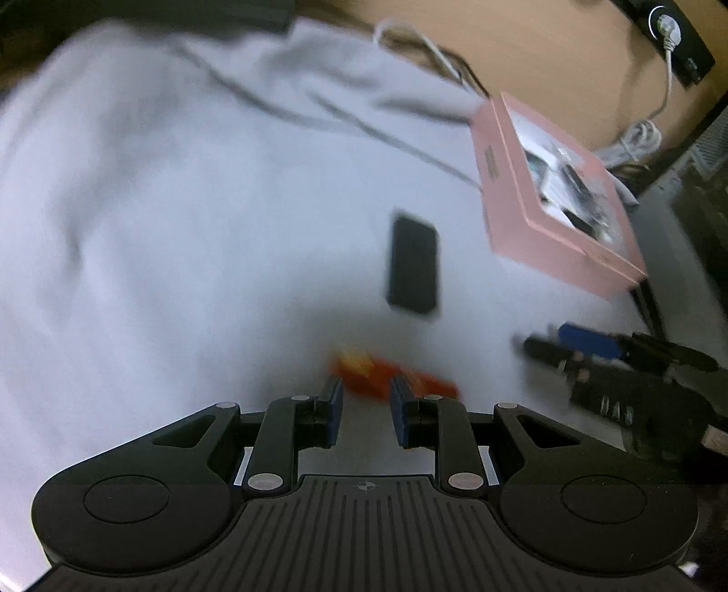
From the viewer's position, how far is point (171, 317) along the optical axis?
0.558ft

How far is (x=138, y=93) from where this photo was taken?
18.5 cm

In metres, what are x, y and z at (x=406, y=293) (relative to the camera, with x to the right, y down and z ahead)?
(0.028, -0.009, 0.236)

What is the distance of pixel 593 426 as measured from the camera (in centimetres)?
25.2

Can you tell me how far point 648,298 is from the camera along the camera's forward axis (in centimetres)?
35.5

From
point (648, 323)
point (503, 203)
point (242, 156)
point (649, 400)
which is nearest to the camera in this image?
point (649, 400)

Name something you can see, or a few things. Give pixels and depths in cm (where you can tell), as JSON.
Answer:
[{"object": "pink box", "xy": [546, 219], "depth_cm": 24.7}, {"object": "stiff black slab", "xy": [413, 267], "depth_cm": 24.8}, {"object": "thin orange packet", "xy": [389, 372]}, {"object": "white cloth", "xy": [182, 228], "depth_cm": 19.4}]

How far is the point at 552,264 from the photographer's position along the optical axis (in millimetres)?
297

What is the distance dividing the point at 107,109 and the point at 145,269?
13.9 cm

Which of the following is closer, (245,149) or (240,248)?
(240,248)

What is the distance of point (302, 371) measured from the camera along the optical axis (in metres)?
0.187

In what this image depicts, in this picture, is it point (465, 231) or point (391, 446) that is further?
point (465, 231)

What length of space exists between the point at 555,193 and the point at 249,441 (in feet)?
1.309

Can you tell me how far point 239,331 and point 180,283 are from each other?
48 millimetres

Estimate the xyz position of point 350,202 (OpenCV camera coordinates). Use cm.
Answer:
(-1.2, -7.9, 25.3)

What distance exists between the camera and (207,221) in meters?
0.203

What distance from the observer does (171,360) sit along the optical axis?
160mm

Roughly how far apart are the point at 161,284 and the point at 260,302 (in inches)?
2.48
